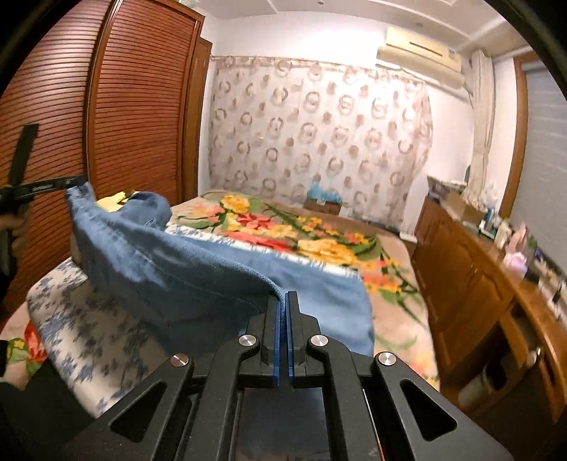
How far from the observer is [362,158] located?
186.9 centimetres

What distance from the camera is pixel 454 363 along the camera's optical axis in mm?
865

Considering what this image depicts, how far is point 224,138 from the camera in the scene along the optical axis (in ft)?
6.844

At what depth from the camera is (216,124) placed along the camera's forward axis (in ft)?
6.667

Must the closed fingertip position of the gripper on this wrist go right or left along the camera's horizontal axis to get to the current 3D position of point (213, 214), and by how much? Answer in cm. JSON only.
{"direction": "left", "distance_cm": 42.1}

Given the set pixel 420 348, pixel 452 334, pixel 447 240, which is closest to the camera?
pixel 420 348

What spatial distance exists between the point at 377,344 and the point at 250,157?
2027 mm

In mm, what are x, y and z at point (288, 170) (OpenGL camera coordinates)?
(49, 705, -2092)

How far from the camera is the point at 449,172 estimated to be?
163.7 centimetres

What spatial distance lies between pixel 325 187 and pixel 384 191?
1.917 feet

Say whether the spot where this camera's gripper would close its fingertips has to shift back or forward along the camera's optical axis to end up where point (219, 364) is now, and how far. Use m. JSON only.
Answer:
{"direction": "back", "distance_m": 0.062}

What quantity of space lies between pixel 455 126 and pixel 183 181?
2445 millimetres

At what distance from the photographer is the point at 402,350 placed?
57.5 centimetres

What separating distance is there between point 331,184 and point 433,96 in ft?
4.610

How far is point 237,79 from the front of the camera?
5.824ft

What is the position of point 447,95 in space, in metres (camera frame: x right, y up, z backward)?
(1.547, 1.389, -1.302)

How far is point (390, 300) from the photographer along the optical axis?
0.805m

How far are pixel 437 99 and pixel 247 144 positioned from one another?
1969mm

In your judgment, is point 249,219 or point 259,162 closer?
point 249,219

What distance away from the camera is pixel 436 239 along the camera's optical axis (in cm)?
151.5

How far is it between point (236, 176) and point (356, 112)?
1.375 metres

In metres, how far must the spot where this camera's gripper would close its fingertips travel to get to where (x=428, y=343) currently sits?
0.765

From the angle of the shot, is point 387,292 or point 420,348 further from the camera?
point 387,292

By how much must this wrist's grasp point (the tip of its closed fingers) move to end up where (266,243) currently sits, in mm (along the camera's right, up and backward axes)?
(-88, 31, -967)

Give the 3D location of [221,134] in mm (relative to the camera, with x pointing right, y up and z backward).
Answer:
(-658, 1129, -2078)

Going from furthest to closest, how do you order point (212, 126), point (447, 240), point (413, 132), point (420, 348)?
point (212, 126)
point (413, 132)
point (447, 240)
point (420, 348)

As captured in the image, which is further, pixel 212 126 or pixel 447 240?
pixel 212 126
